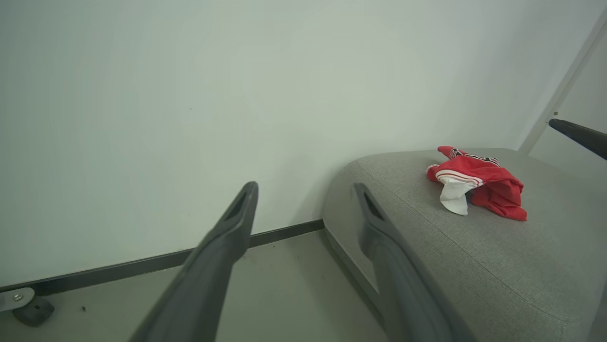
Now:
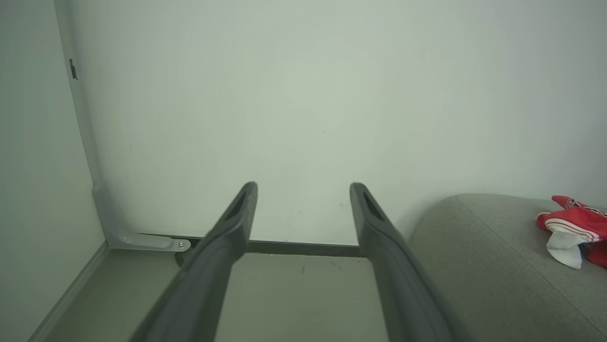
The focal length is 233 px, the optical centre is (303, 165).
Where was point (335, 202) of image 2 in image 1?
[232, 192]
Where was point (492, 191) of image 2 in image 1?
[386, 149]
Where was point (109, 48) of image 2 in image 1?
out of view
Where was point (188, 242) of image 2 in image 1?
[29, 291]
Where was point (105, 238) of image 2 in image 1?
out of view
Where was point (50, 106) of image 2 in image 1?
out of view
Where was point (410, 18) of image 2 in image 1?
out of view
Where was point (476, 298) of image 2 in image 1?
hidden
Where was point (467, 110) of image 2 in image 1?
[356, 70]
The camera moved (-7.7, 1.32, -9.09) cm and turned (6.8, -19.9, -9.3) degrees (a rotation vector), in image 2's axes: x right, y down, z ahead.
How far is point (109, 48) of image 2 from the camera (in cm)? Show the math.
Match in image 1: out of view, so can't triangulate
Depth by eye ~ 41.4 cm
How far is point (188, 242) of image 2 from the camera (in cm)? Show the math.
Match in image 1: (29, 291)
Lens distortion: too large to triangulate
Depth by eye ~ 61.7 cm
